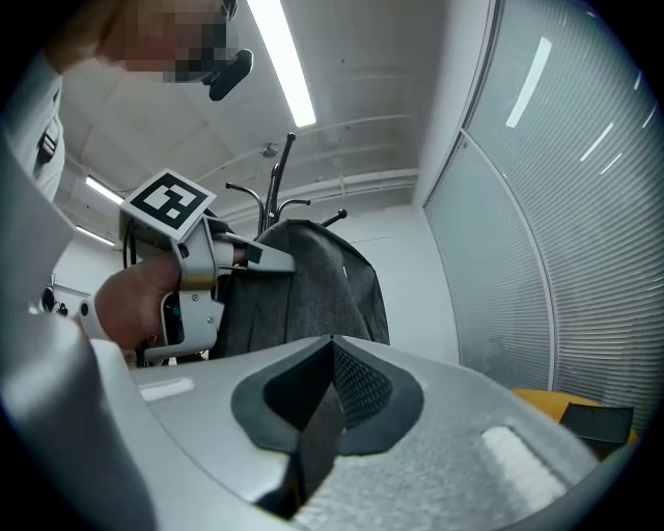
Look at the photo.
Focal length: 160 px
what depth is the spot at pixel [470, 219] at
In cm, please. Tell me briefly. The spot at pixel [470, 219] sits 99.1 centimeters from the camera.
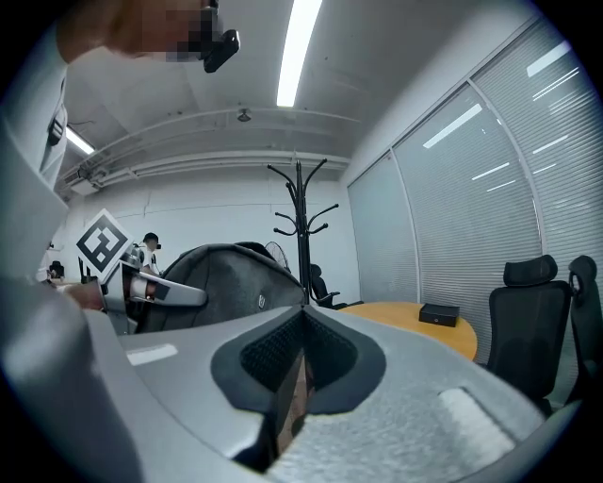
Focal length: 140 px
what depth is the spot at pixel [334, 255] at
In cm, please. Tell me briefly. The spot at pixel [334, 255] sits 225.4 centimeters from the camera.
